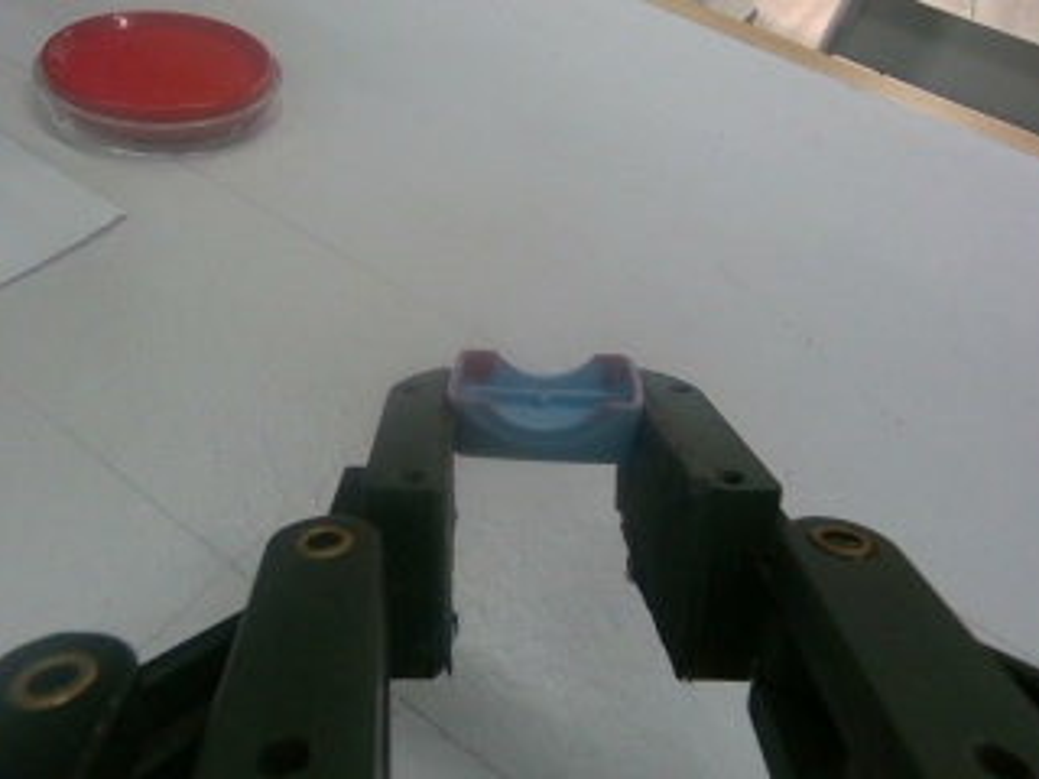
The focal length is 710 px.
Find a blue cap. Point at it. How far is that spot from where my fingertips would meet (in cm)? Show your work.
Where the fingertips would meet: at (531, 443), depth ≈ 11.2 cm
Blue cap: at (543, 404), depth ≈ 8.3 cm
Ahead = object depth - fingertip depth = 8.3 - 11.2 = -2.9 cm
Right of the fingertips ≈ -0.1 cm
Down from the fingertips ≈ -0.7 cm
Distance = sqrt(ahead^2 + right^2 + down^2) = sqrt((-2.9)^2 + (-0.1)^2 + (-0.7)^2) = 3.0 cm
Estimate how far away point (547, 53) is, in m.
0.332
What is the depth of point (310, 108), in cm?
26.4
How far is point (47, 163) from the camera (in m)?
0.217
